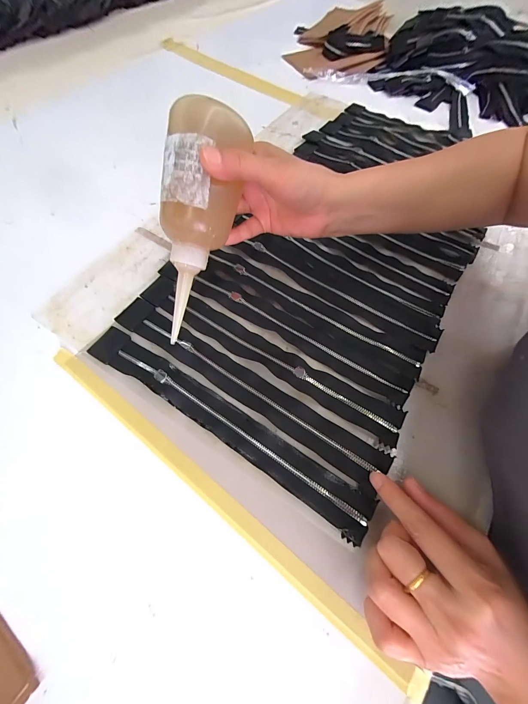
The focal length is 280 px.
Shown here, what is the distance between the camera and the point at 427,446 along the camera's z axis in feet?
0.800

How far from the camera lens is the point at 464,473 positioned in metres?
0.237

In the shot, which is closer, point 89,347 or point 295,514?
point 295,514

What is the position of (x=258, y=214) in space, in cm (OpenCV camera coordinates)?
(-0.5, -13.7, 28.3)

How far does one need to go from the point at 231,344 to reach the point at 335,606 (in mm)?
223

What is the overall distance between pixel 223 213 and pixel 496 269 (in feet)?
1.092

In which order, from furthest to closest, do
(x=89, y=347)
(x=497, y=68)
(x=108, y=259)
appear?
1. (x=497, y=68)
2. (x=108, y=259)
3. (x=89, y=347)

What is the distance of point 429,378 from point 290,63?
2.362 feet

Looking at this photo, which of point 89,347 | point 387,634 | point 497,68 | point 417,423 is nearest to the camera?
point 387,634

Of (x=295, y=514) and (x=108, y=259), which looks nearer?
(x=295, y=514)

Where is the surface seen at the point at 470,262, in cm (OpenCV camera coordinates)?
(24.8, -10.8, 34.2)

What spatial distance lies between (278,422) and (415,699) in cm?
18.9

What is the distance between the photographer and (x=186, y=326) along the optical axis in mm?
295

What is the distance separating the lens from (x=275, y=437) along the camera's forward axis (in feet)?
0.808

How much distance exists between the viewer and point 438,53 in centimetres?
52.6

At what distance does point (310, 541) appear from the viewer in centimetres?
21.4

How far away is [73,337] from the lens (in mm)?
290

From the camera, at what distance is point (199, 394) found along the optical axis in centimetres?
26.3

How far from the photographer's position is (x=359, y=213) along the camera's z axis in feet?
0.836

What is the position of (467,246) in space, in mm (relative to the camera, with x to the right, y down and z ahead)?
(255, -132, 355)

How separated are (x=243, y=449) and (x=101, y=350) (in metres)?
0.171

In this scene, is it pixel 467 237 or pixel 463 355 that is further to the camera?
pixel 467 237
